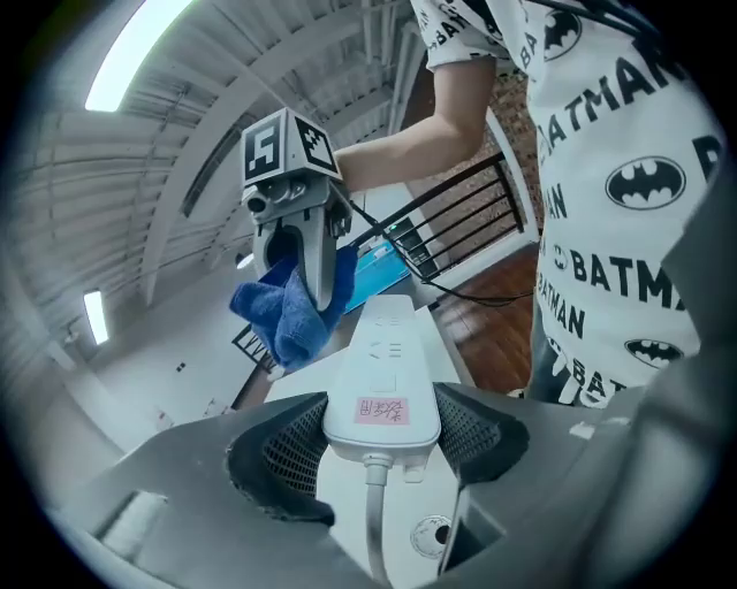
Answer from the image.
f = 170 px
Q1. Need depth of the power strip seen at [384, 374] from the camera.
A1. About 9.8 centimeters

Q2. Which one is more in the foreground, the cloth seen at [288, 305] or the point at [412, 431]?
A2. The point at [412, 431]

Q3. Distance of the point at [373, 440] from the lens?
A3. About 6.2 centimeters

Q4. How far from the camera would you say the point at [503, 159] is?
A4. About 118.0 centimeters

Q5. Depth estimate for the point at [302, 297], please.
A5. About 14.0 centimeters

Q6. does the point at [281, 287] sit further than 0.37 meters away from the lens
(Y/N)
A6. N

